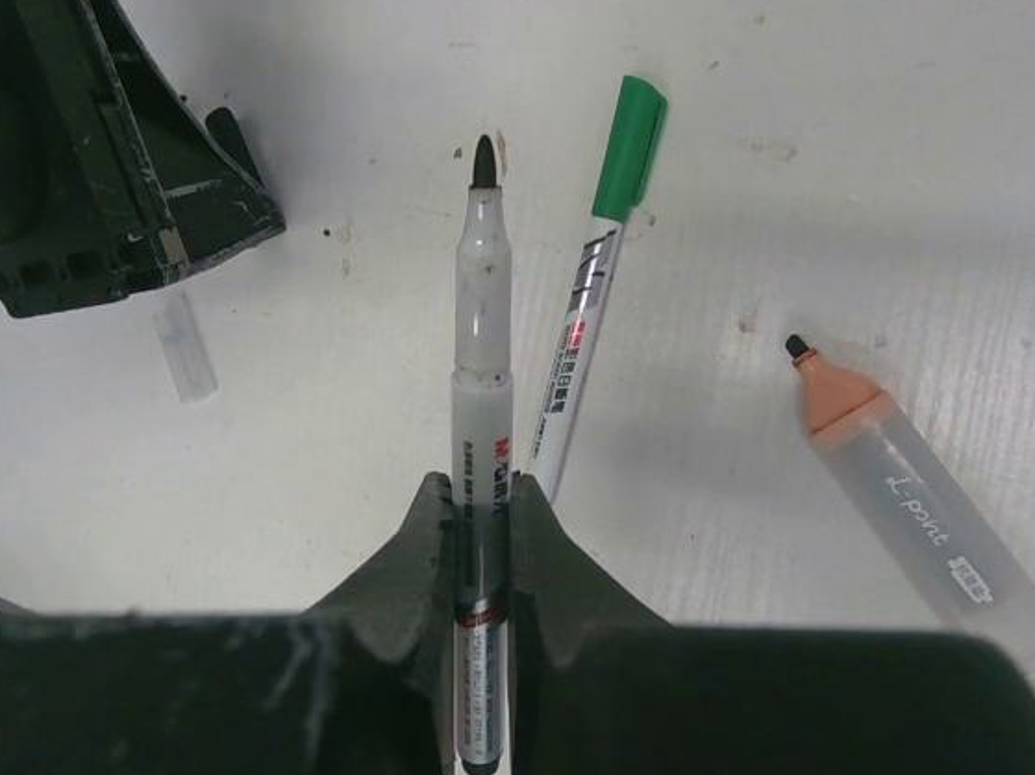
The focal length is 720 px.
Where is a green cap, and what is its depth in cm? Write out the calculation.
Pixel: (641, 110)
Edges: (615, 218), (647, 81)
Apparent size = sqrt((647 - 615)^2 + (218 - 81)^2) = 141 px
True size: about 4.0 cm
Depth = focal length * true size / apparent size = 720 * 4.0 / 141 = 20.4 cm
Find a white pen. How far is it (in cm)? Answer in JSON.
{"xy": [480, 383], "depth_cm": 11.4}
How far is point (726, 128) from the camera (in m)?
0.211
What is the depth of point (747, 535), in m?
0.217
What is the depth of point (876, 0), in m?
0.193
